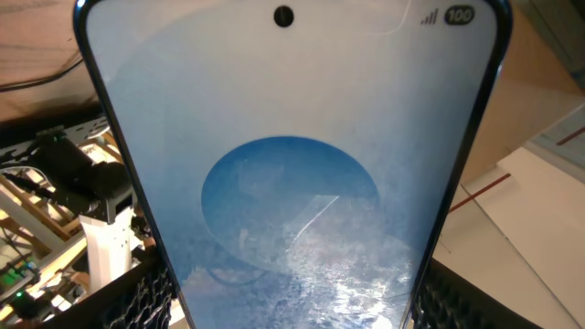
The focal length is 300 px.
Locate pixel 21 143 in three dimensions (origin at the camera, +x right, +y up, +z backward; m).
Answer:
(-0.368, 0.029, -0.396)

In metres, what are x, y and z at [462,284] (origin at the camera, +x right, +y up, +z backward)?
(0.041, -0.030, -0.073)

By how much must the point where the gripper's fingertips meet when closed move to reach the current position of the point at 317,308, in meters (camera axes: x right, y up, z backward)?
(0.009, -0.015, -0.006)

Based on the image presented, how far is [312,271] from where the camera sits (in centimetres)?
9.1

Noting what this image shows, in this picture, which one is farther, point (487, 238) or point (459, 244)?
point (459, 244)

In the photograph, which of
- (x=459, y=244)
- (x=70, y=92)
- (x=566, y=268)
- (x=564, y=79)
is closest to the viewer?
(x=70, y=92)

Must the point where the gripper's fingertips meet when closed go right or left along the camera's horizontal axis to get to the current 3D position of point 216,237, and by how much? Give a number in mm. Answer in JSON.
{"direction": "left", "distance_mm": 22}

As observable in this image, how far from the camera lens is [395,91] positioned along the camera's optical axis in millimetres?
63

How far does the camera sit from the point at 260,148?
0.07 m

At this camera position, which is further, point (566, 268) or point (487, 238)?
point (487, 238)

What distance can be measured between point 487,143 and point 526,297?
1832 mm

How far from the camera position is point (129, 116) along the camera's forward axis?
69mm

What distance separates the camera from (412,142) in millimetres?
68

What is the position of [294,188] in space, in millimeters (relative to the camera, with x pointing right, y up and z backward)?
(0, -6, -77)

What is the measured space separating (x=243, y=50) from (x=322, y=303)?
82 mm

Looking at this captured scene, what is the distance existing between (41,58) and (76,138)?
8.17 inches

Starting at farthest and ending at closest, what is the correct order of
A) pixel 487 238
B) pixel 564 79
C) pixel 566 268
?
pixel 487 238 > pixel 566 268 > pixel 564 79

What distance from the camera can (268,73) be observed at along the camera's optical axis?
63mm

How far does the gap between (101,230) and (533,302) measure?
2537 mm

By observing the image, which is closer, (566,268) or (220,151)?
(220,151)

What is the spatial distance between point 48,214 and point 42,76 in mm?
1665

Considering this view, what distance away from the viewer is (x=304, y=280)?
0.305 ft

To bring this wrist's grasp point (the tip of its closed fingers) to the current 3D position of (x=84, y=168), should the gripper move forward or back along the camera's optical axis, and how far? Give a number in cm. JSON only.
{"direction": "forward", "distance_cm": 33.2}

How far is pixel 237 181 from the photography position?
0.08 meters

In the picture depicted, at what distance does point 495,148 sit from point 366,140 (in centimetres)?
94.7

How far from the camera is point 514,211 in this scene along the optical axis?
2.36 meters

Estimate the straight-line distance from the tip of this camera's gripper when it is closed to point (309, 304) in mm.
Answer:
15
